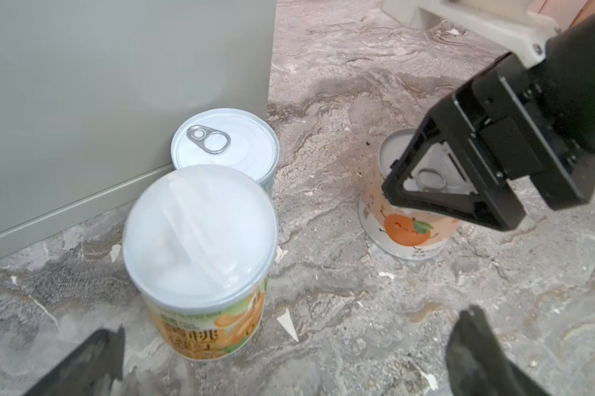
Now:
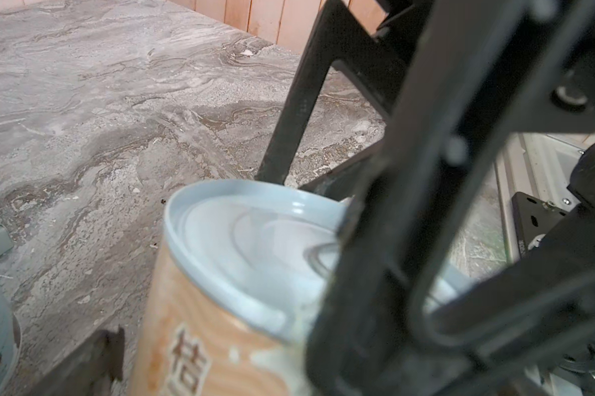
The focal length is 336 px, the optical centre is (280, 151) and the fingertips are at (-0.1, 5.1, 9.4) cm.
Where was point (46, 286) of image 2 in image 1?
[284, 175]
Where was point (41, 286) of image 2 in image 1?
[281, 174]
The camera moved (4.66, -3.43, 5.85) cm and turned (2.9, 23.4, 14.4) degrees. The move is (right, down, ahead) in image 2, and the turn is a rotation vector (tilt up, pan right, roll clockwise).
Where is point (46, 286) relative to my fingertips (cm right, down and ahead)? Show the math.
Match in image 1: (284, 175)
Lens distortion: small
Without the rotation = (284, 175) rotated by (-2.9, -23.4, -14.4) degrees = (150, 211)
Shift in x = 150 − 46 = 104 px
Pixels from centre = 150 − 280 = -130 px
Depth = (focal length × move right − pixels from centre × move ahead) ÷ shift = (336 × 4.66 − (-130) × 5.85) ÷ 104 = (1565.76 − (-760.5)) ÷ 104 = 2326.26 ÷ 104 = 22.4 cm
Right of the camera ≈ -15.6 cm
Down from the camera ≈ 8.5 cm
From the fingertips = (right, down, depth) − fingertips = (-15.6, 8.5, 22.4) − (-0.1, 5.1, 9.4) = (-15.5, 3.4, 13.0) cm
Between the fingers? no
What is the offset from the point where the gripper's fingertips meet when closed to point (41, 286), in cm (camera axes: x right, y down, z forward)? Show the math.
Match in image 1: (281, 174)
Lens distortion: small
Without the rotation = (281, 174) rotated by (-2.9, -23.4, -14.4) degrees = (146, 211)
Shift in x = 146 − 41 = 105 px
Pixels from centre = 146 − 280 = -134 px
Depth = (focal length × move right − pixels from centre × move ahead) ÷ shift = (336 × 4.66 − (-134) × 5.85) ÷ 105 = (1565.76 − (-783.9)) ÷ 105 = 2349.66 ÷ 105 = 22.4 cm
Right of the camera ≈ -16.0 cm
Down from the camera ≈ 8.5 cm
From the fingertips = (right, down, depth) − fingertips = (-16.0, 8.5, 22.4) − (-0.1, 5.1, 9.4) = (-15.9, 3.4, 13.0) cm
Between the fingers? no
